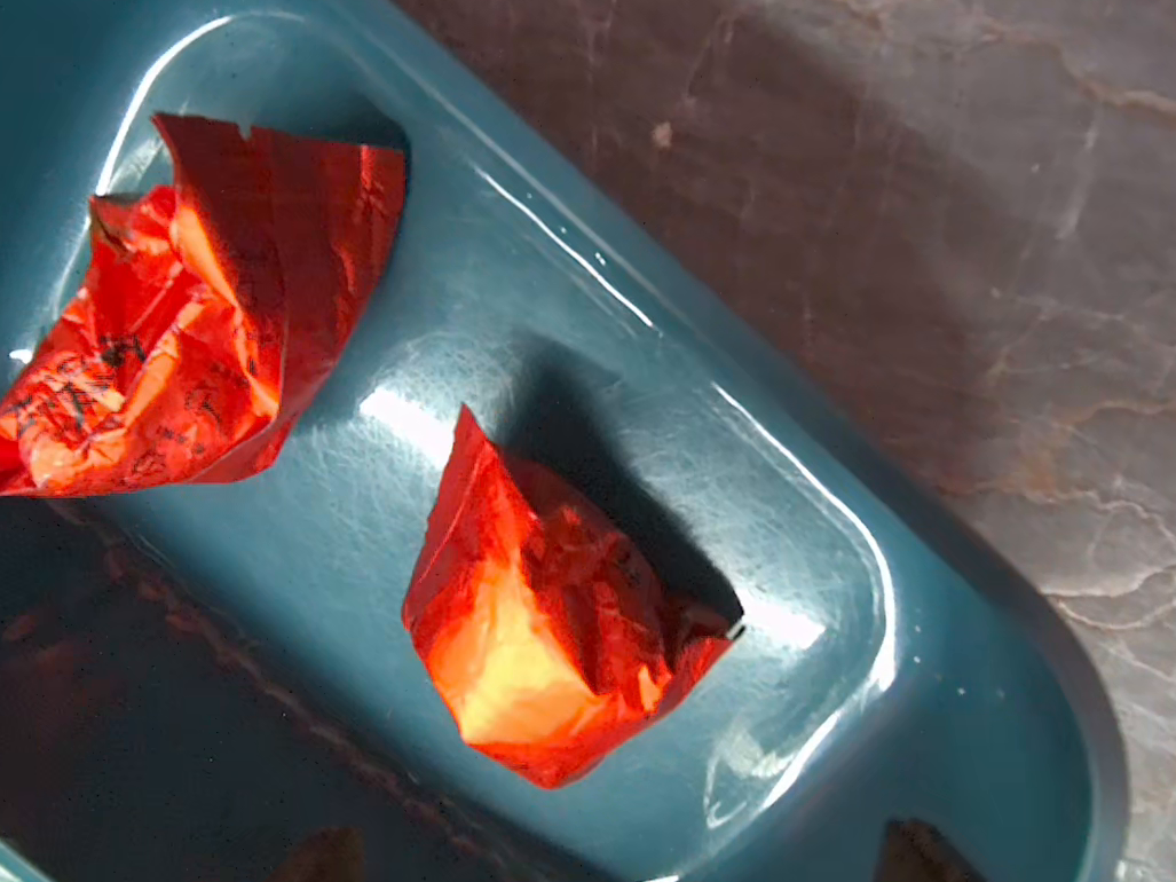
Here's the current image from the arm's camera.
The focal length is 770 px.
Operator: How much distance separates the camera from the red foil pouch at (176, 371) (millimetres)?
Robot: That's 149 mm.
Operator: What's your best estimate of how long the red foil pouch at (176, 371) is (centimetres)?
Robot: Around 7.7 cm, longest side.
